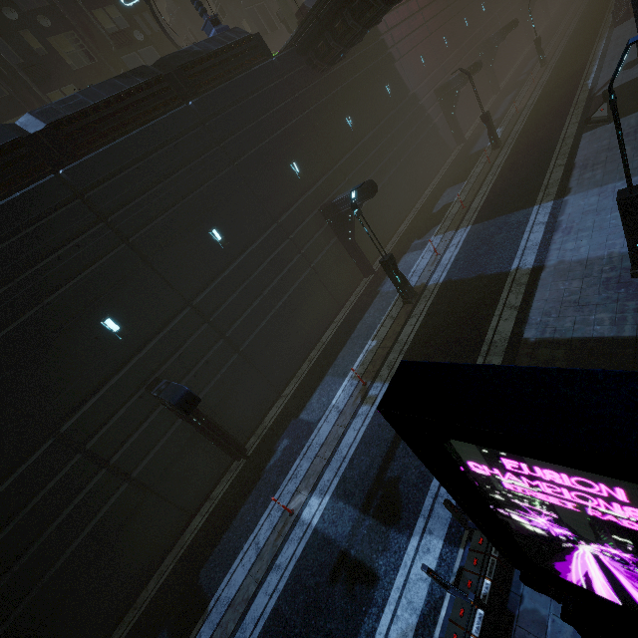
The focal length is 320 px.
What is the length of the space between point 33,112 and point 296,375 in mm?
14063

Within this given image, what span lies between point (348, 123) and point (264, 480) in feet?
66.0

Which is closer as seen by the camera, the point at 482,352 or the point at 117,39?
the point at 482,352

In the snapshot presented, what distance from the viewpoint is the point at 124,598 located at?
11.1m

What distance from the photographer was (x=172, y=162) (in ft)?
41.9

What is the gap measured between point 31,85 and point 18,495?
21.0 metres

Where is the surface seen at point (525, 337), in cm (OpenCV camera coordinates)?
(617, 55, 952)

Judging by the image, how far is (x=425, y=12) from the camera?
26.0 metres

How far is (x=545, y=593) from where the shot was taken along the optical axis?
357 centimetres

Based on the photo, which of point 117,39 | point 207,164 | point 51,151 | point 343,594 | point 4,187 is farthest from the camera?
point 117,39

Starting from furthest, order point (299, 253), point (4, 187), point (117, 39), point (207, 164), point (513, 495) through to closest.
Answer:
point (117, 39)
point (299, 253)
point (207, 164)
point (4, 187)
point (513, 495)

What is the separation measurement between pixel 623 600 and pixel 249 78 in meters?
19.7

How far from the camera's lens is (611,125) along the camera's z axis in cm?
1538

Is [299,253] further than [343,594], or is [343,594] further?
[299,253]

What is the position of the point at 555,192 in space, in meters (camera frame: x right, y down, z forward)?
(10.41, -5.55, 14.03)

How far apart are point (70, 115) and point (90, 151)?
1205 millimetres

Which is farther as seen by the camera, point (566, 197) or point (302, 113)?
point (302, 113)

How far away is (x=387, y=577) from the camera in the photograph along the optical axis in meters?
7.10

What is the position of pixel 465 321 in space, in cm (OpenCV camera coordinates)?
(529, 9, 1155)

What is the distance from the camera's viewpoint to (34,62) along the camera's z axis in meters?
17.9

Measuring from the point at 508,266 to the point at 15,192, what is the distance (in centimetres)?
1720

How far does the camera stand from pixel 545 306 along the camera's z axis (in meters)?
9.90

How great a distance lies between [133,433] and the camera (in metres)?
11.5
